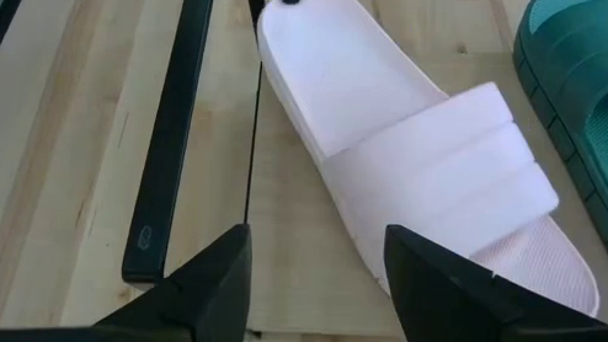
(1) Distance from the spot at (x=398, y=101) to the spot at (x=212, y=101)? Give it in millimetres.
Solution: roughly 173 millimetres
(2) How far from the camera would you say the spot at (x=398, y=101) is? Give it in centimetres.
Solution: roughly 24.1 centimetres
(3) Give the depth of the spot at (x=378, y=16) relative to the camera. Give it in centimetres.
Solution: roughly 38.5 centimetres
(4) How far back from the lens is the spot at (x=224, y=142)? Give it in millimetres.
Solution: roughly 328 millimetres
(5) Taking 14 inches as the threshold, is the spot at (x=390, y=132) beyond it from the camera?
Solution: no
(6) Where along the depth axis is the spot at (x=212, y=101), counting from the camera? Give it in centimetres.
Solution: roughly 34.8 centimetres
